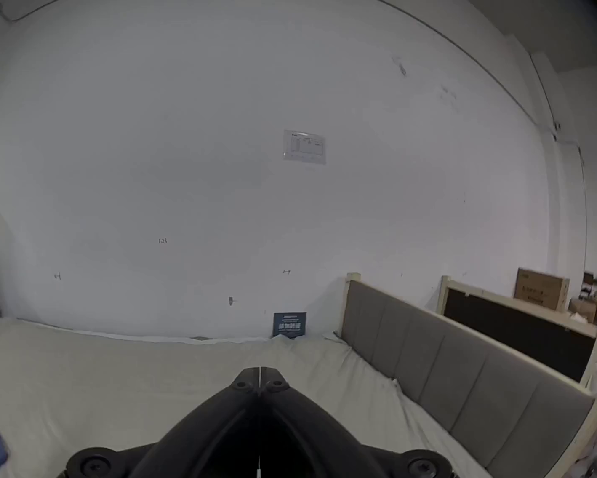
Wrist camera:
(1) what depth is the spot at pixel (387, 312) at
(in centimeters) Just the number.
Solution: 87.0
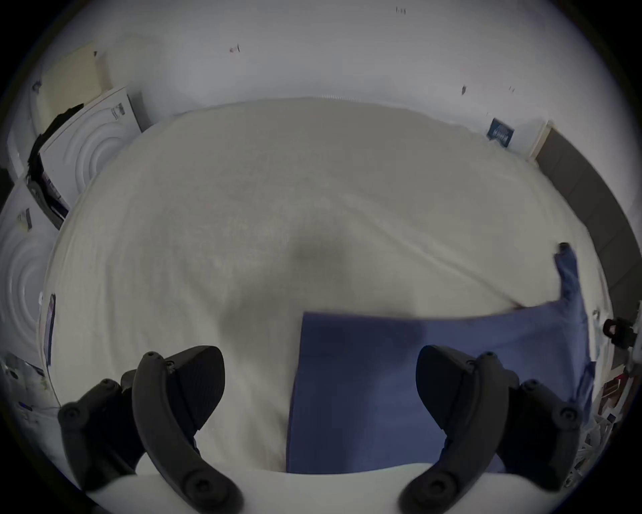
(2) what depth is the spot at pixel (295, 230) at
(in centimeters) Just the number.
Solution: 13.9
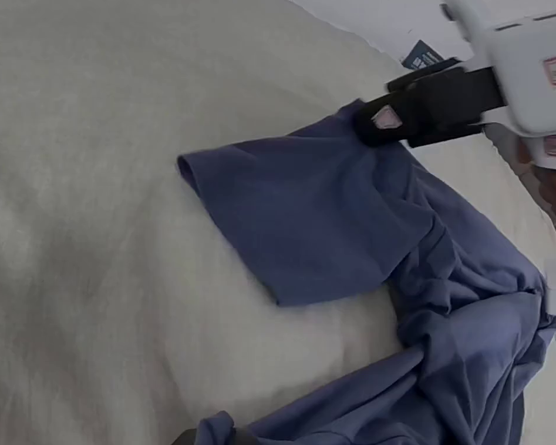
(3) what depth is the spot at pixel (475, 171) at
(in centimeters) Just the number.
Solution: 59.7
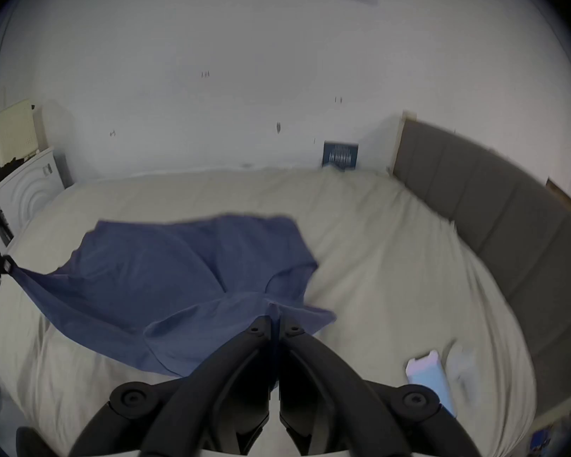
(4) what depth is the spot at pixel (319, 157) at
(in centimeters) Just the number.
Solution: 99.4
